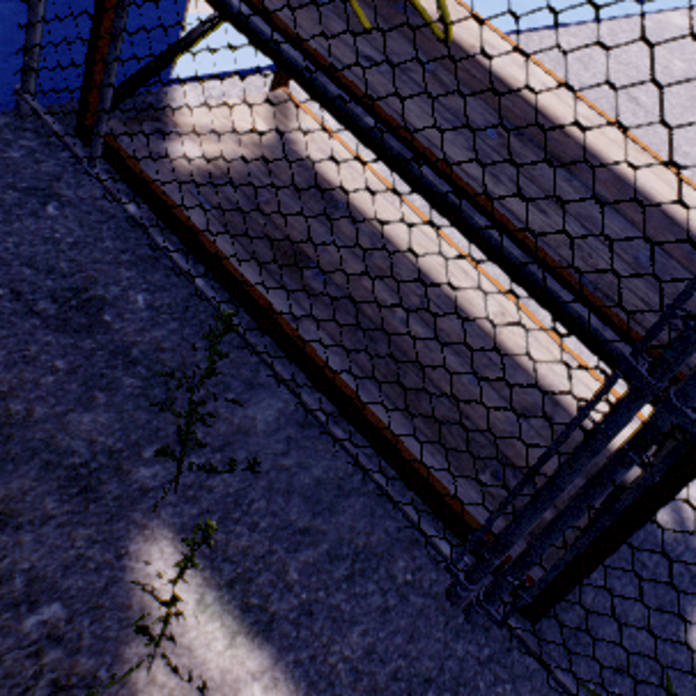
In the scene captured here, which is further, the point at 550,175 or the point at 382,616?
the point at 382,616

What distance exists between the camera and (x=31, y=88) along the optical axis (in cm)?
304

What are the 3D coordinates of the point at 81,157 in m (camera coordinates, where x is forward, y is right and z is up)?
(2.94, -0.98, 0.75)

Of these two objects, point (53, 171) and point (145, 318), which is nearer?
point (145, 318)

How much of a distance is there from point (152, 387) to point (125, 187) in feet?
3.13

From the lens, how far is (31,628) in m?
2.09

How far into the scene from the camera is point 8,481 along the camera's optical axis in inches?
89.9

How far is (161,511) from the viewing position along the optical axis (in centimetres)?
235

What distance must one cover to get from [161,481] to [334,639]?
67cm

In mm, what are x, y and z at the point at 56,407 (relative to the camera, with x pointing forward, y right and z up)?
(2447, -822, -140)

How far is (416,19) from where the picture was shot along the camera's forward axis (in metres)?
2.56

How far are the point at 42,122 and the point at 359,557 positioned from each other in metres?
2.14

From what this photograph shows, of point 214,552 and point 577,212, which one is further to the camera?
point 214,552

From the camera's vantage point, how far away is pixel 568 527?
1960 mm

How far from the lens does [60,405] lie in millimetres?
2454

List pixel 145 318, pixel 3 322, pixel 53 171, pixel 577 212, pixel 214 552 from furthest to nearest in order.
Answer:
pixel 53 171 > pixel 145 318 > pixel 3 322 > pixel 214 552 > pixel 577 212

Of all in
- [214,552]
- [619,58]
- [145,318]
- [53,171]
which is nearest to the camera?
[214,552]

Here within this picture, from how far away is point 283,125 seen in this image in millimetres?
3539

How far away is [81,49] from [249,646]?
2358 millimetres

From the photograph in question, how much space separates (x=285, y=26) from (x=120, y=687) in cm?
178

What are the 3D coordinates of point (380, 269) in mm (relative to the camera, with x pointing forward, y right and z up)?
(3115, 149, 343)

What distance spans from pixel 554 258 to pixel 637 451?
53 cm

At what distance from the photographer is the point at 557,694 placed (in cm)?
234
